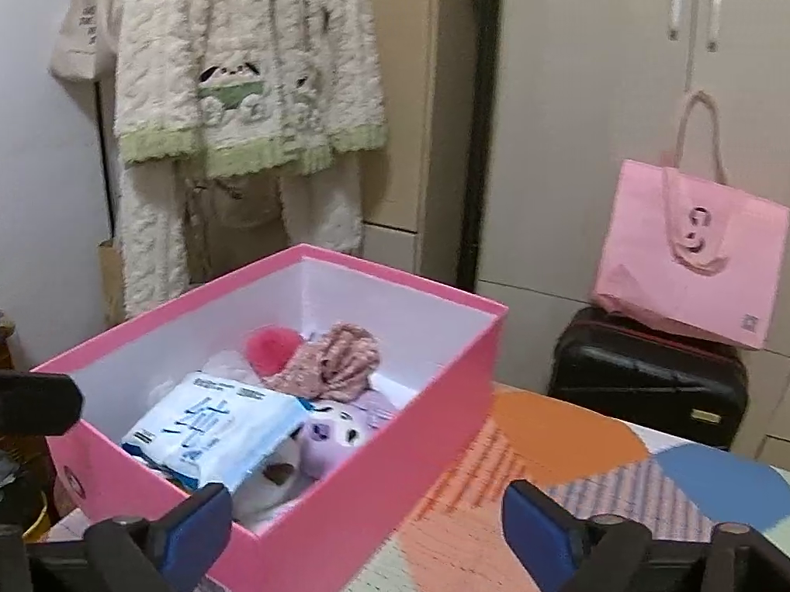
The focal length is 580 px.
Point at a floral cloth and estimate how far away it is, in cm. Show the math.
Location: (334, 358)
Endpoints: (302, 343), (357, 397)
Span in pixels = √((357 - 302)² + (397 - 343)²) = 77 px
Real span ≈ 6.0 cm
Depth = focal length · real span / span in pixels = 580 · 6.0 / 77 = 45.2 cm
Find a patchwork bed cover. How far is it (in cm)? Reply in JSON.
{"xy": [463, 570], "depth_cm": 35.2}
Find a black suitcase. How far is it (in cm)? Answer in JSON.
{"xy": [643, 377], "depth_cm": 86.9}
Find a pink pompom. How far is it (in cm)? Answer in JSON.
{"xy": [273, 344], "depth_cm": 49.3}
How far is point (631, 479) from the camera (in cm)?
42.7
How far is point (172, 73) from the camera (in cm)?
75.9
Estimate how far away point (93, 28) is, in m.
1.051
